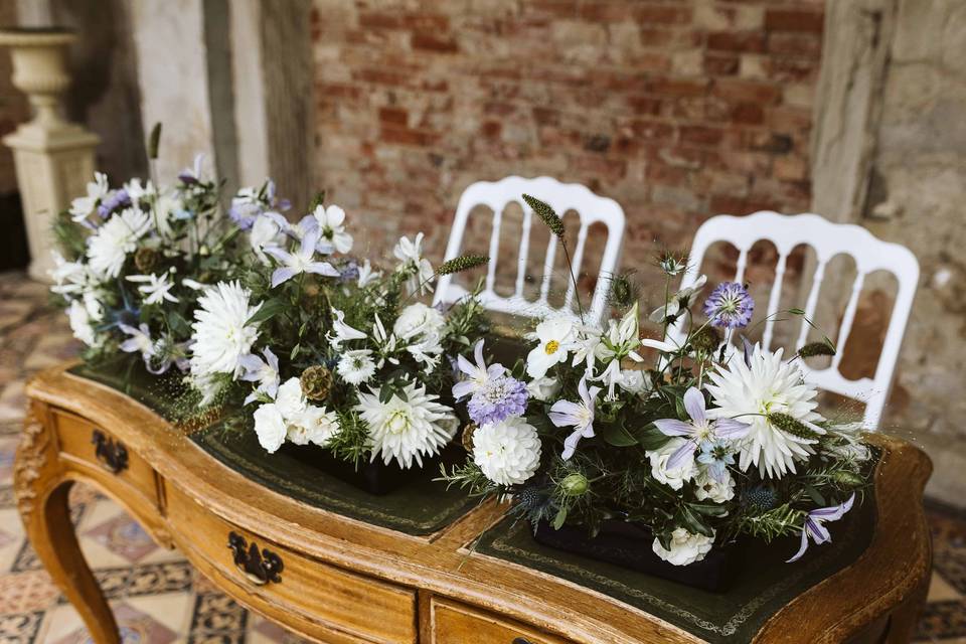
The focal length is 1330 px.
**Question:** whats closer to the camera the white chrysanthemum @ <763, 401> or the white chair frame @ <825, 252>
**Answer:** The white chrysanthemum.

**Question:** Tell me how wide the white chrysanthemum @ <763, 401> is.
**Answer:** 0.13 m.

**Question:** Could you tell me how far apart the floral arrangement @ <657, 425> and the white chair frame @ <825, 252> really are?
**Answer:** 0.87 m.

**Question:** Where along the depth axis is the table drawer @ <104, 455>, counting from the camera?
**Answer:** 1.89 m.

